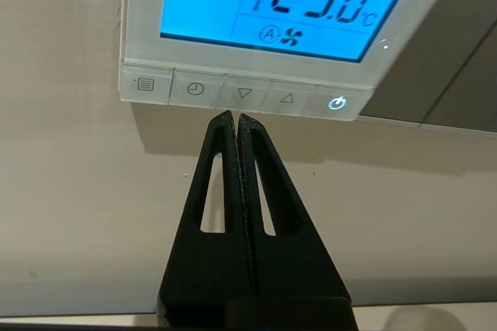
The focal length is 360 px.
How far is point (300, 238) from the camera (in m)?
0.081
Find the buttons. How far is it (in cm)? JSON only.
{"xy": [244, 93], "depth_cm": 12.3}
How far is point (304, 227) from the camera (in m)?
0.083
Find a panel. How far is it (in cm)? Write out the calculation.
Location: (141, 15)
Edge pixels: (121, 26), (419, 26)
Size in pixels = 419 - 121 = 298 px
Real size: about 9.0 cm
Depth = focal length * real size / size in pixels = 360 * 9.0 / 298 = 10.9 cm
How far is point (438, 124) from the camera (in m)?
0.146
